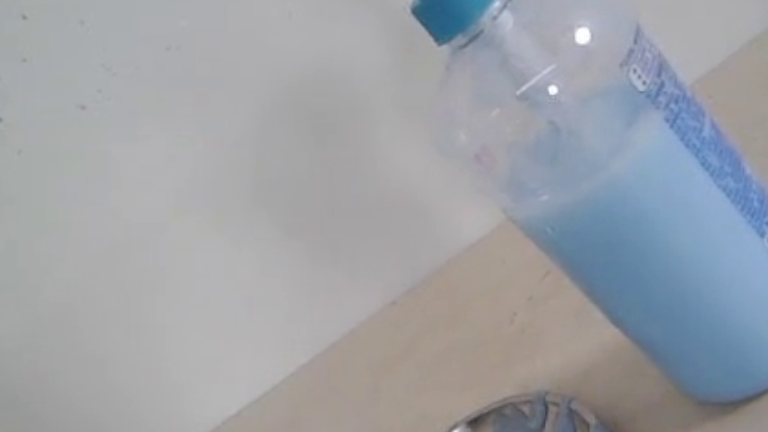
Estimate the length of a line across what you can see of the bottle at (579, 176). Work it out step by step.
Physical size: about 8.2 cm
Edge pixels: (522, 229), (683, 81)
Size in the image = sqrt((683 - 522)^2 + (229 - 81)^2) = 219 px
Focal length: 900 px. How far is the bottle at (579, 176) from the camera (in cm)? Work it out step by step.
Depth = focal length * physical size / size in the image = 900 * 8.2 / 219 = 33.7 cm
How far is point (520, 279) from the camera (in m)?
0.644
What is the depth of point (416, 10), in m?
0.328
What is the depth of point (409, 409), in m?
0.633
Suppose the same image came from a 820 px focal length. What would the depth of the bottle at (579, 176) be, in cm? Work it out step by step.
Depth = focal length * physical size / size in the image = 820 * 8.2 / 219 = 30.7 cm
